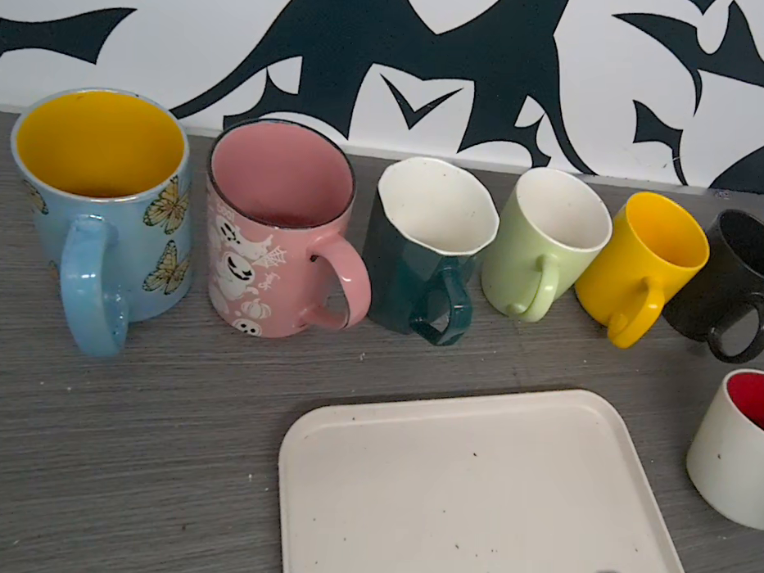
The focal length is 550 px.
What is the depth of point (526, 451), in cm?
41.3
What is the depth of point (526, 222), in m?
0.41
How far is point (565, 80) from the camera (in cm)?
57.9
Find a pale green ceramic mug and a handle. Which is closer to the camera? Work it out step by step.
Pale green ceramic mug: at (517, 278), depth ≈ 43.3 cm
Handle: at (91, 302), depth ≈ 28.0 cm
Comparison: 28.0 < 43.3
Closer: handle
